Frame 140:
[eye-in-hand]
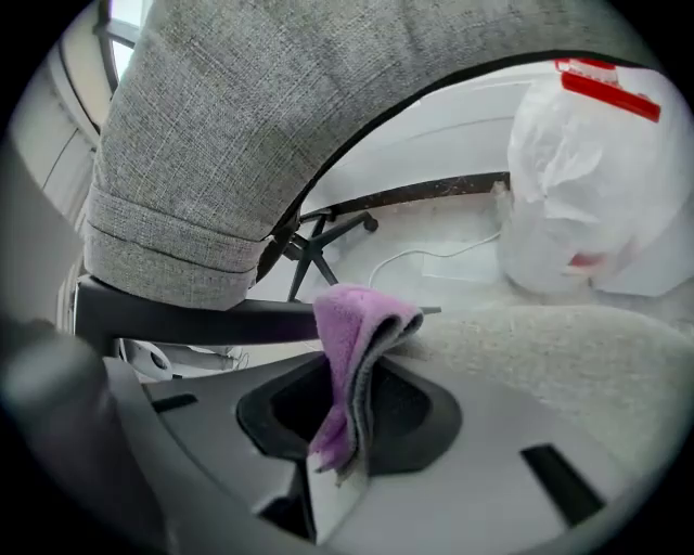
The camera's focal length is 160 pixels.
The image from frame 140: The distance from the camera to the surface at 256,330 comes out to 11.7cm.
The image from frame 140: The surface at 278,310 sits 13.1cm from the camera.
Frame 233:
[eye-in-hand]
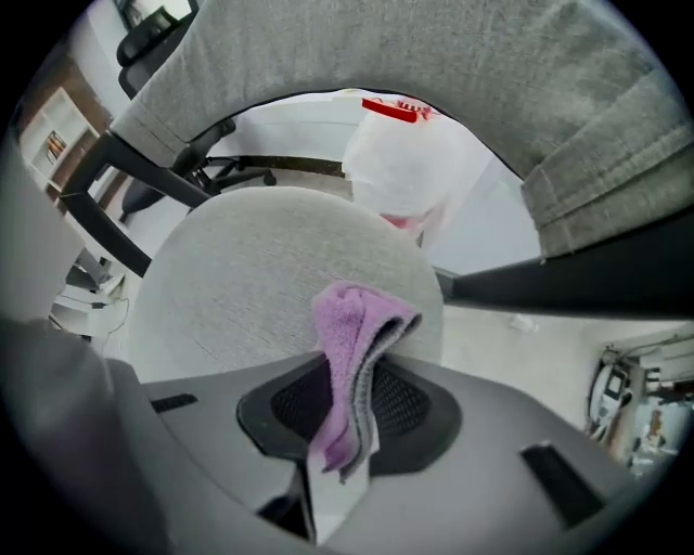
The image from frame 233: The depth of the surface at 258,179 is 88.1cm.
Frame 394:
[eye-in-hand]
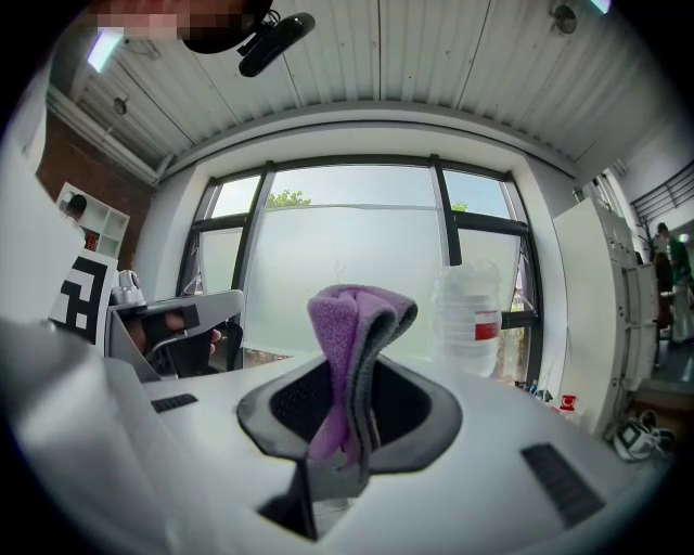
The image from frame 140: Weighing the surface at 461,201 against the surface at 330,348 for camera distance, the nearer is the surface at 330,348.
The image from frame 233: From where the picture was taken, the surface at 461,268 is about 54.7cm away.
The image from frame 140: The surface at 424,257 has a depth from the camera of 60.8cm.
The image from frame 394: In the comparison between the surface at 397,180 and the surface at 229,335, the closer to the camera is the surface at 229,335.
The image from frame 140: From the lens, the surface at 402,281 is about 63.1cm away.
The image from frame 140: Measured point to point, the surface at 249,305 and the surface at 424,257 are 62.7cm apart.
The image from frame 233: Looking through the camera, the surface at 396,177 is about 31.7cm away.
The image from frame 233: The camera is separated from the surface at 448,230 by 41.7cm.
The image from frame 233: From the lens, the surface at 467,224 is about 37.4cm away.
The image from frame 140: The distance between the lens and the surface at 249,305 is 11.6cm.
